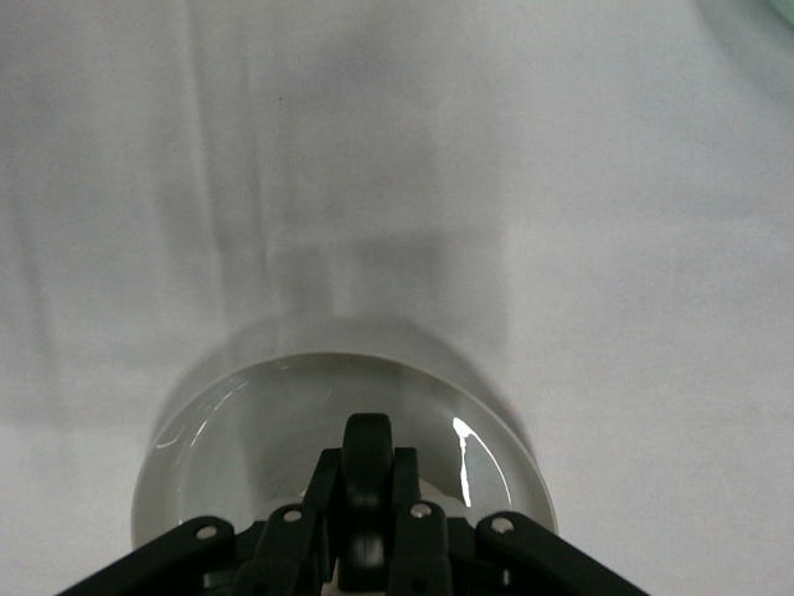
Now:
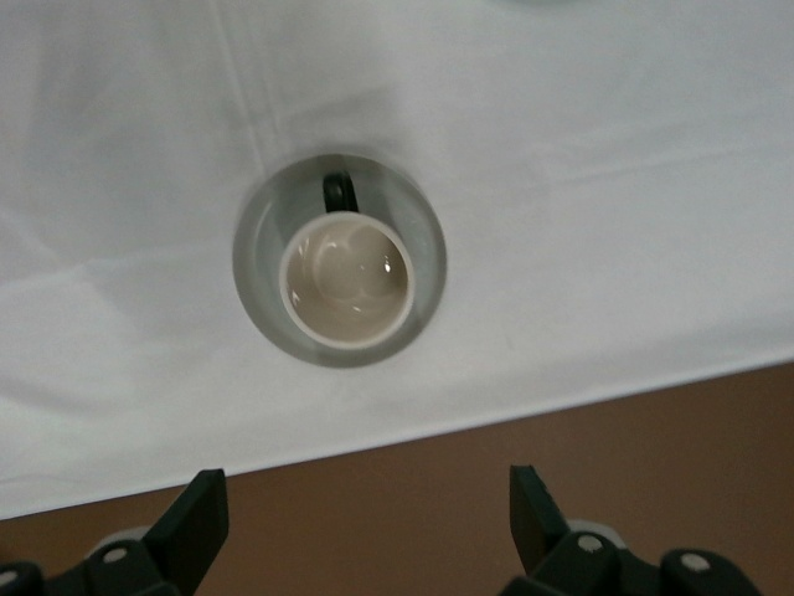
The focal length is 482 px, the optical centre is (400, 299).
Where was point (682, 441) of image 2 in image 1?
out of view
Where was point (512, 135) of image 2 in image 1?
[725, 373]
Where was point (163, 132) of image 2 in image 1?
[45, 227]
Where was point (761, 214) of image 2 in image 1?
out of view
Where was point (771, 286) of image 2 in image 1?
out of view
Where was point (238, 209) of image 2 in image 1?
[169, 395]
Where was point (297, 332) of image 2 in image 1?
out of view
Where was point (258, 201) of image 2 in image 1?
[207, 397]
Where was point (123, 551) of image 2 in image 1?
on the gripper
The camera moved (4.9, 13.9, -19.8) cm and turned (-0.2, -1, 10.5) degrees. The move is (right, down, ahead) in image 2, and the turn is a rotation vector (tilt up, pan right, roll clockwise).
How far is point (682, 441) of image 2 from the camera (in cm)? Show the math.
Same point in image 1: out of view, so can't triangulate
Estimated depth ≈ 43.8 cm
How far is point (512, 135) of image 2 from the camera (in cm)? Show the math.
Same point in image 1: (725, 373)
Lens distortion: small
Without the rotation = (725, 373) rotated by (0.2, 1, -10.5) degrees = (745, 310)
Shift in x = 745 - 512 = 233 px
Pixels from centre = 745 - 400 = 345 px
Depth = (focal length × move right - pixels from centre × move ahead) / shift = (482 × 4.9 - 345 × (-19.8)) / 233 = (2361.8 - (-6831)) / 233 = 9192.8 / 233 = 39.5 cm
